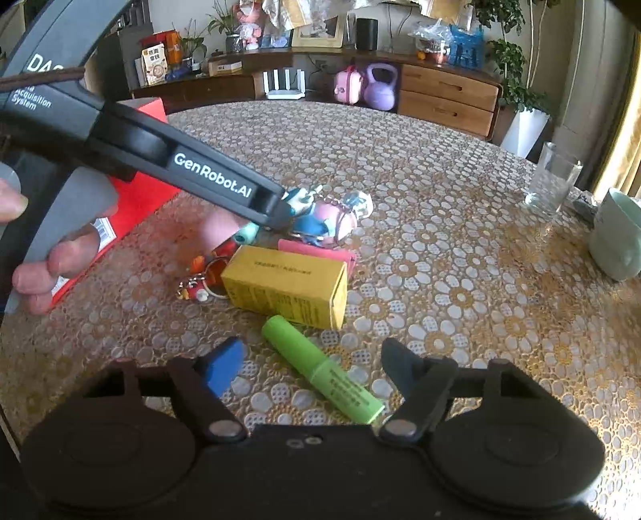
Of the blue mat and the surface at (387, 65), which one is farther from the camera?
can't see any blue mat
